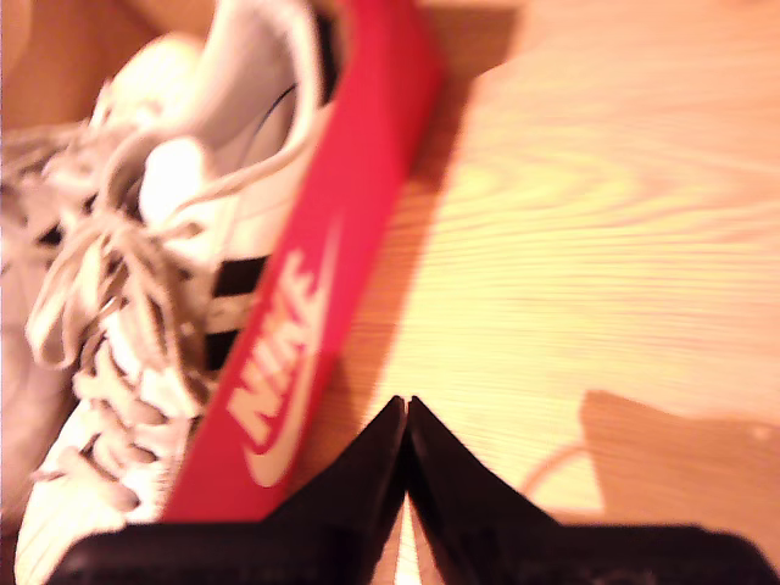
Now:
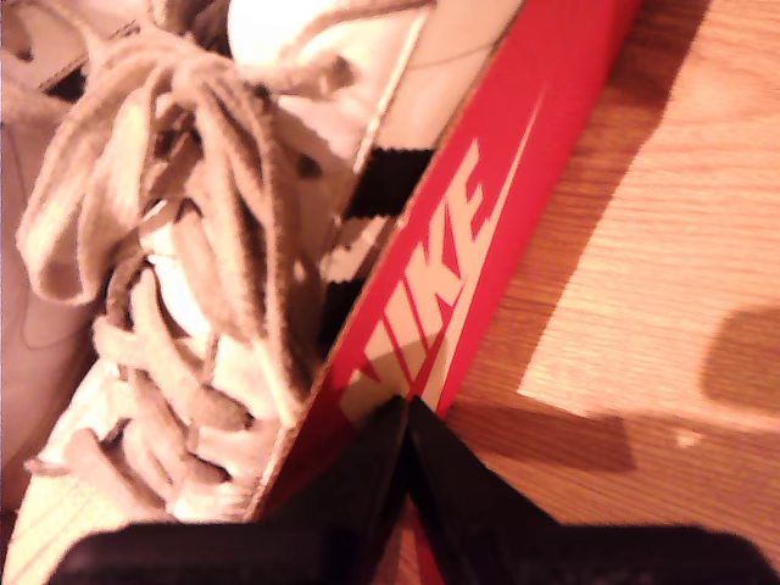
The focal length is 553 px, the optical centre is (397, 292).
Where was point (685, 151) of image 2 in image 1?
[462, 218]
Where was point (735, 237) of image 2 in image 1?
[495, 266]
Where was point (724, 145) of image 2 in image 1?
[484, 211]
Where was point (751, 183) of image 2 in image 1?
[500, 232]
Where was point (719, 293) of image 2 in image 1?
[489, 302]
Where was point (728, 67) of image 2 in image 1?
[481, 163]
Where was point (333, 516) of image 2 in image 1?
on the gripper
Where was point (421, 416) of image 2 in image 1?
on the gripper
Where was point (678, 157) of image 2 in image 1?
[459, 223]
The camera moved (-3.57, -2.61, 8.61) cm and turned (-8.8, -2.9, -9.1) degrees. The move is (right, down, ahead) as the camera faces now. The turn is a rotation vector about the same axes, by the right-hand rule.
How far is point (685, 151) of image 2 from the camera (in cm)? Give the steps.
Match in image 1: (462, 218)
Lens distortion: small
Without the rotation = (462, 218) rotated by (8.8, 2.9, 9.1) degrees = (511, 143)
Parallax in x = 511 - 685 = -174 px
Pixels from centre = 511 - 397 = 114 px
Depth = (focal length · move right - pixels from centre · move ahead) / parallax = (553 · (-3.57) - 114 · 8.61) / (-174) = (-1974.21 - 981.54) / (-174) = -2955.75 / (-174) = 17.0 cm
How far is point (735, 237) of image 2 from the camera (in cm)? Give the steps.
Match in image 1: (495, 266)
Lens distortion: small
Without the rotation = (495, 266) rotated by (8.8, 2.9, 9.1) degrees = (536, 198)
Parallax in x = 536 - 735 = -199 px
Pixels from centre = 536 - 397 = 139 px
Depth = (focal length · move right - pixels from centre · move ahead) / parallax = (553 · (-3.57) - 139 · 8.61) / (-199) = (-1974.21 - 1196.79) / (-199) = -3171 / (-199) = 15.9 cm
